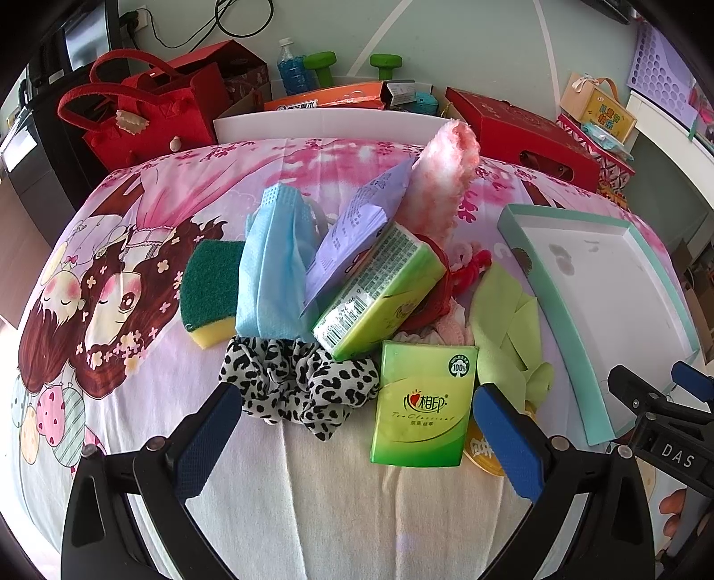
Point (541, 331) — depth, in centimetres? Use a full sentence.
Point (541, 331) has a depth from the camera of 18.2 cm.
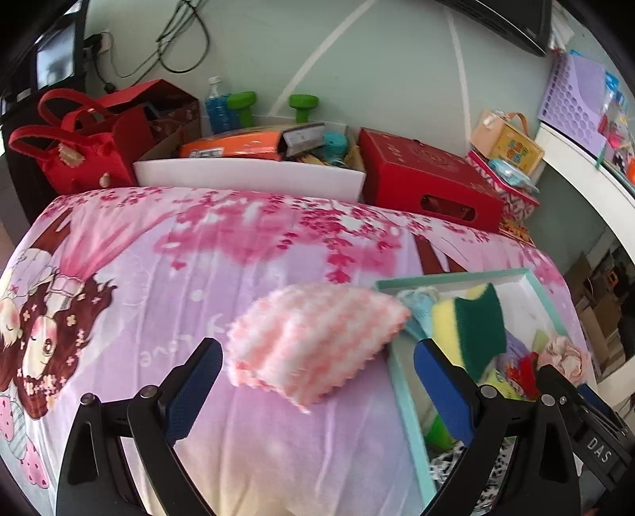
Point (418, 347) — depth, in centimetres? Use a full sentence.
Point (418, 347) has a depth from the camera of 10.4 cm.
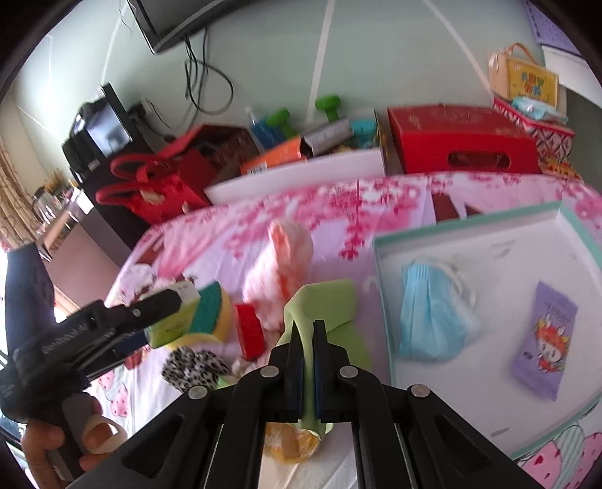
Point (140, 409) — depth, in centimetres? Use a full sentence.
Point (140, 409) has a depth from the camera of 20.8 cm.
